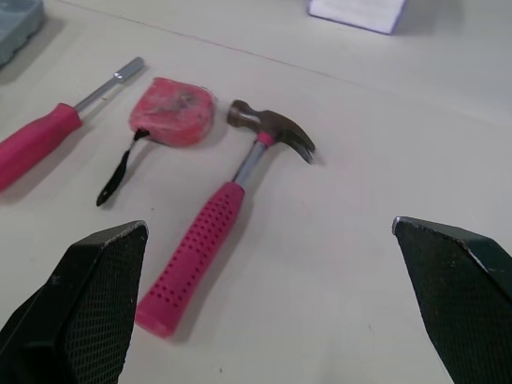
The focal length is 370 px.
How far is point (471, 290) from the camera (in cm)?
6.9
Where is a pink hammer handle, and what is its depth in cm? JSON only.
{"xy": [161, 308], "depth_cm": 17.8}
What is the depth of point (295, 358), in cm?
17.7
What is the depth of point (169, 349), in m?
0.176
